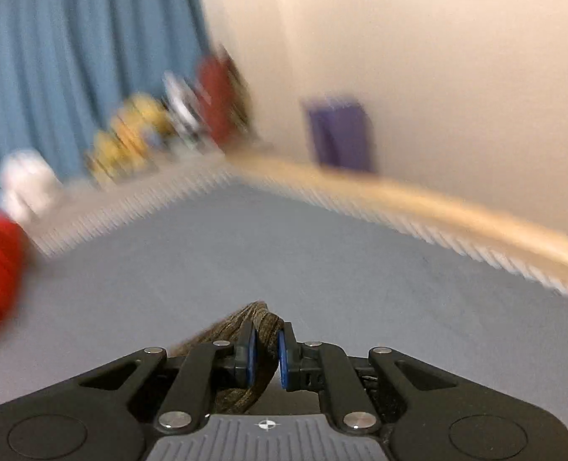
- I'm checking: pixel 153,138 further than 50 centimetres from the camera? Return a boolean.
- true
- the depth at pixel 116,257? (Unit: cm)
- 71.6 centimetres
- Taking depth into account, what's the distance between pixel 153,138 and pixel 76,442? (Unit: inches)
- 53.7 inches
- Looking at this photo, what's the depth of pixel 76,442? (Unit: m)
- 0.040 metres
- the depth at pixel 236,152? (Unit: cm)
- 126.6 centimetres
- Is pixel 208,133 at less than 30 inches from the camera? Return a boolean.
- false
